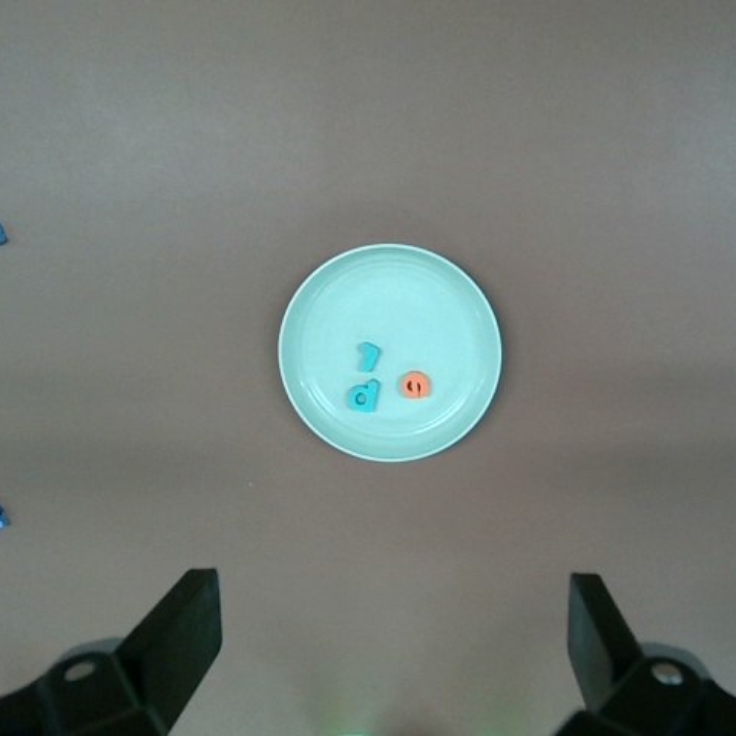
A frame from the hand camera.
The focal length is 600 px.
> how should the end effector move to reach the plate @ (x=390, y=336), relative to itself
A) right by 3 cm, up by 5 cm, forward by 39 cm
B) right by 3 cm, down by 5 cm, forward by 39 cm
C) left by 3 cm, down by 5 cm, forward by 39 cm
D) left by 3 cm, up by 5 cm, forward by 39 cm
D
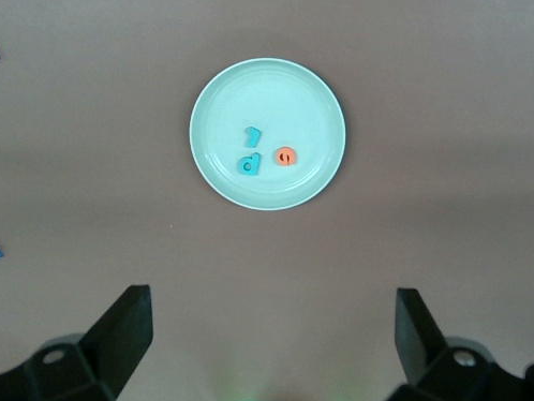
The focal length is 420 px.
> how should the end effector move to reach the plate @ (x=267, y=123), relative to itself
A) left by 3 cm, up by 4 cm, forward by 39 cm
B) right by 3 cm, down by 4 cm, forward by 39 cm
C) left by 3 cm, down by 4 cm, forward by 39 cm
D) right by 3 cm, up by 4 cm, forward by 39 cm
A
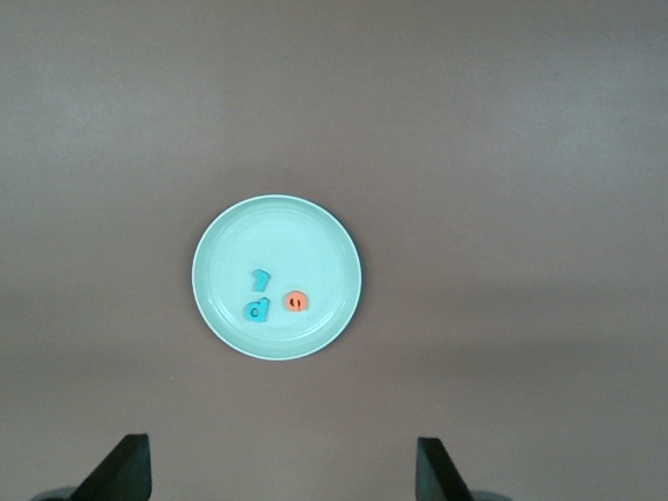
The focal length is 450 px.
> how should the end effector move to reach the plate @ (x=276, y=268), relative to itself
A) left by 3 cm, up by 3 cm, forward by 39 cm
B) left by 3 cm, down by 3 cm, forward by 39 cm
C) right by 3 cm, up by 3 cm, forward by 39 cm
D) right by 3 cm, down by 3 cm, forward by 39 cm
A
